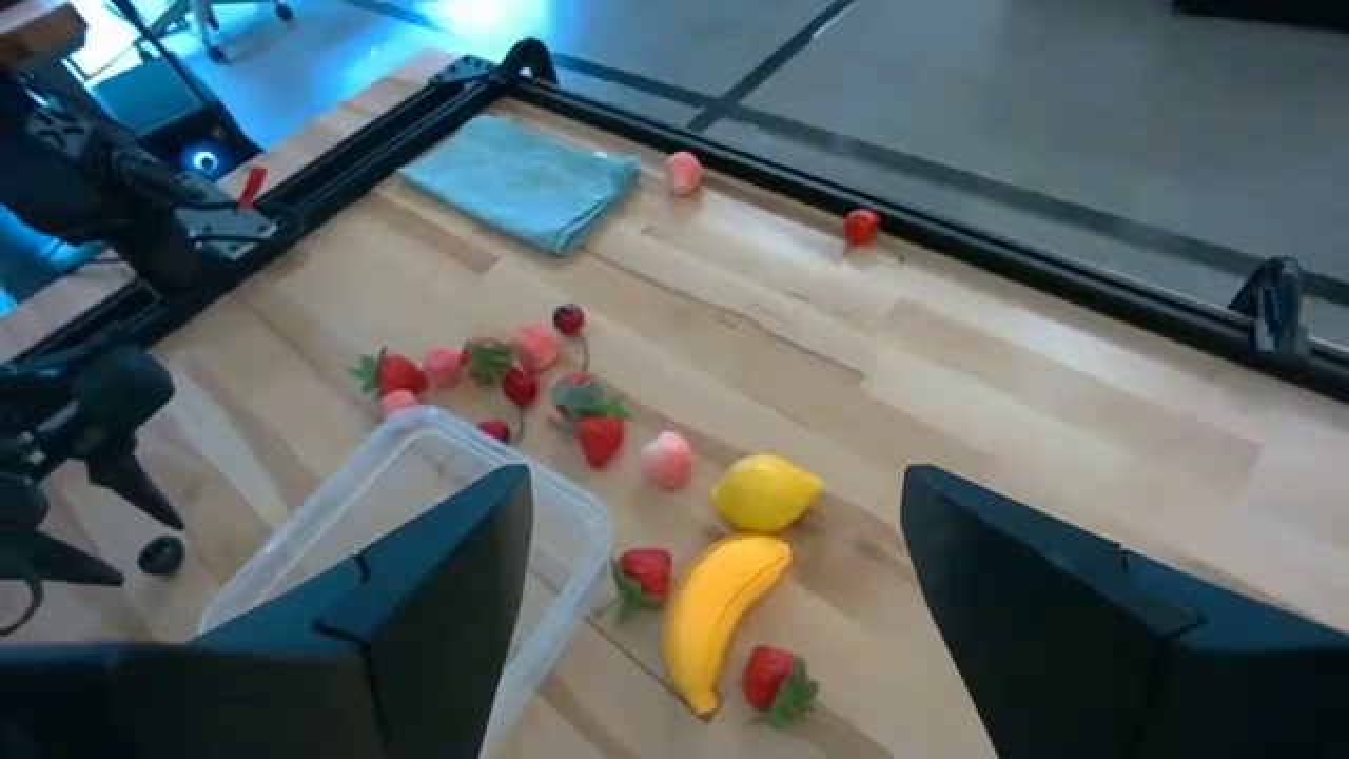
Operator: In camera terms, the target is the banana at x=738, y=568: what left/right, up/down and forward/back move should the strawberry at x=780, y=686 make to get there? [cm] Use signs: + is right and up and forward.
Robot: -1.7, 4.6, 3.8
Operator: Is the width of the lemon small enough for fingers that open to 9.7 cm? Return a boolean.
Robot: True
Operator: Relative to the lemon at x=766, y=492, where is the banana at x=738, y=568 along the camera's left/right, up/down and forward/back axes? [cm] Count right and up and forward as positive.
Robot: -1.7, -3.8, -1.7
